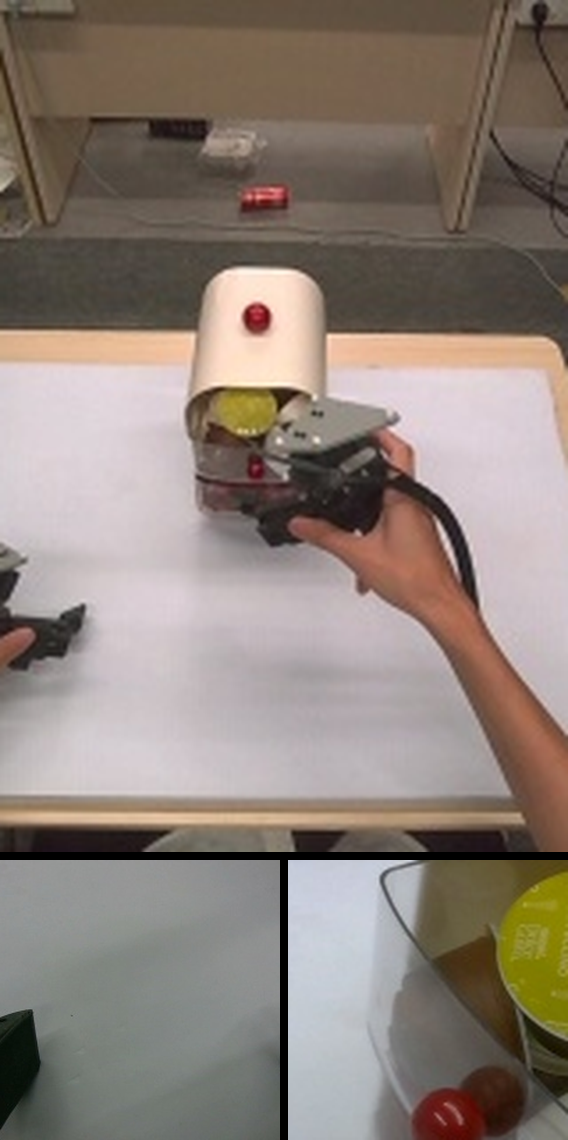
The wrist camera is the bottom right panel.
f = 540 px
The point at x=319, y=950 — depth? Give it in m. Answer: About 0.364 metres from the camera.
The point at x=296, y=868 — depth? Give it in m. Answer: About 0.429 metres from the camera.
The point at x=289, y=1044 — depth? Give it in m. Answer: About 0.301 metres from the camera.
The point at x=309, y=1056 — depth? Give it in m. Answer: About 0.297 metres from the camera.
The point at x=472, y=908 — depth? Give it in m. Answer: About 0.176 metres from the camera.
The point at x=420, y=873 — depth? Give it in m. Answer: About 0.157 metres from the camera.
